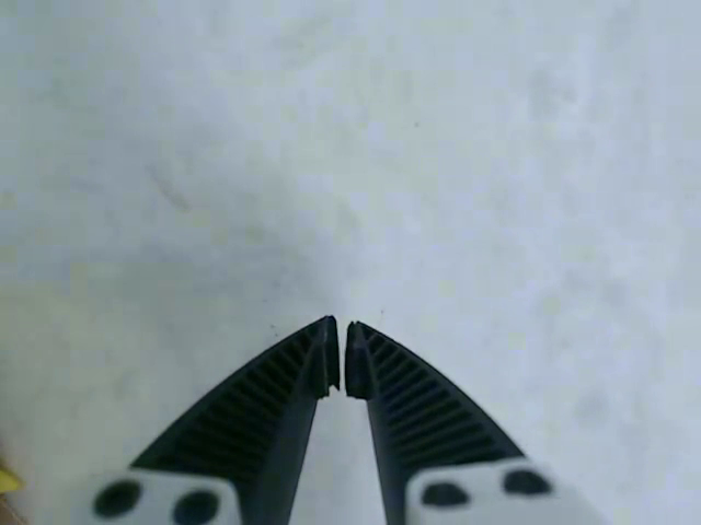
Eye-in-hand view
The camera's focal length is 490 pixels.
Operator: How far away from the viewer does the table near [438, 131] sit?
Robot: 123 millimetres or so.
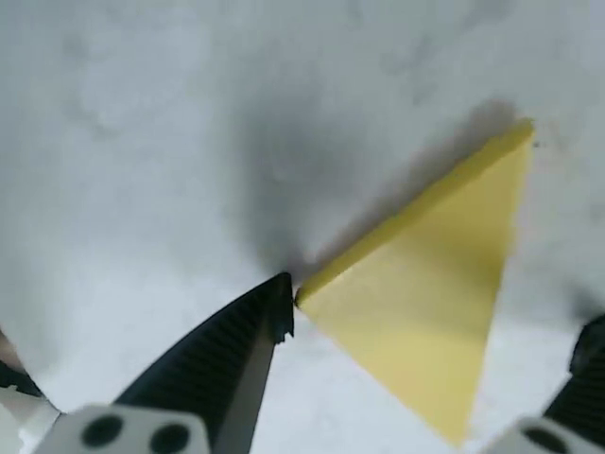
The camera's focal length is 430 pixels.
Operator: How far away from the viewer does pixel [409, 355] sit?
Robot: 120 millimetres or so.
